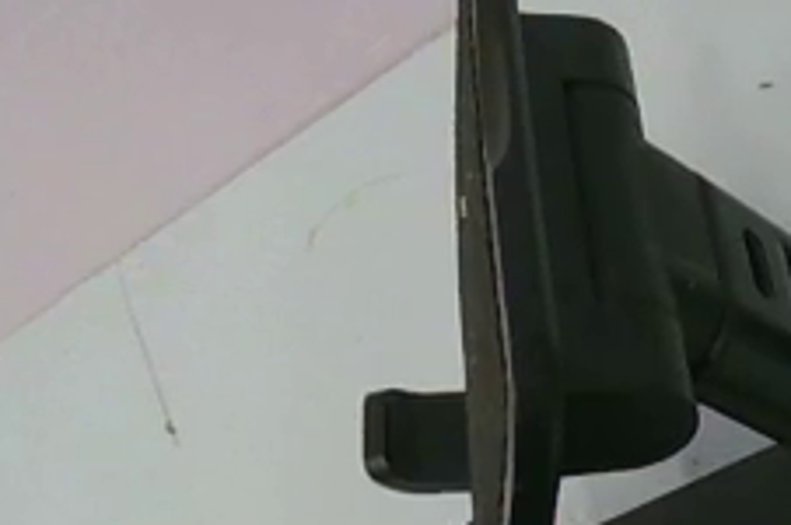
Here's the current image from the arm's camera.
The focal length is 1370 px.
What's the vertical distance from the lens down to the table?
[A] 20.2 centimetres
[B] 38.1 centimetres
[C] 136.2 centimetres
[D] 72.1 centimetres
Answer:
A
